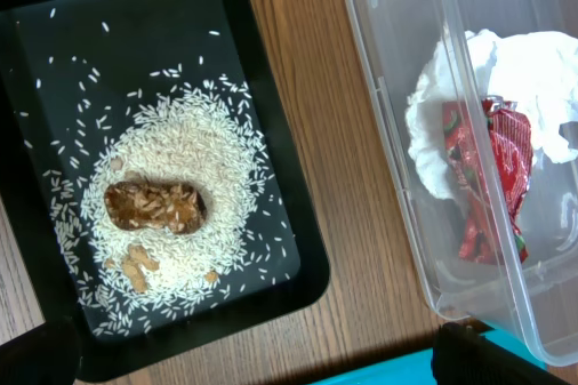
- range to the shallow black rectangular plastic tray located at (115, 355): 26.6 cm.
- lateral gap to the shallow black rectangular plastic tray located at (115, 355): Left by 10.2 cm.
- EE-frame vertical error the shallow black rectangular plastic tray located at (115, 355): Down by 14.1 cm.
